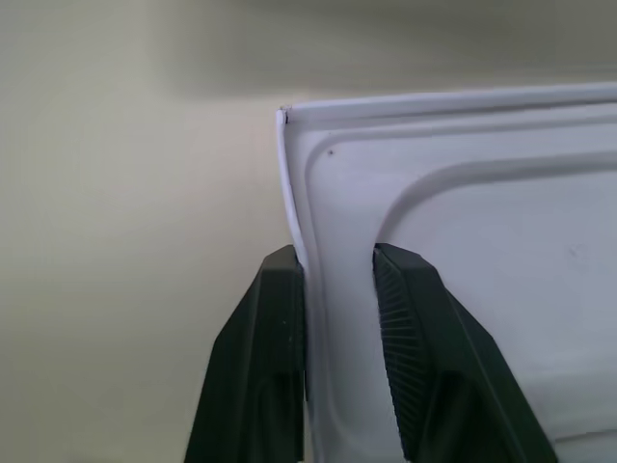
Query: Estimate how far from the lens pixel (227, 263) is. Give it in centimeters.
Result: 9.7 centimeters
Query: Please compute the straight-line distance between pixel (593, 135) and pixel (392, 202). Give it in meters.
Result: 0.066 meters
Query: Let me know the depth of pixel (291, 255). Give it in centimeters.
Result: 8.4 centimeters
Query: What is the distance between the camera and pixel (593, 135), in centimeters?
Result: 11.2 centimeters
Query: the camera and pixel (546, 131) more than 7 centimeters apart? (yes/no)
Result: yes
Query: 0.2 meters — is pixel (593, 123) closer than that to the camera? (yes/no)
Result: yes
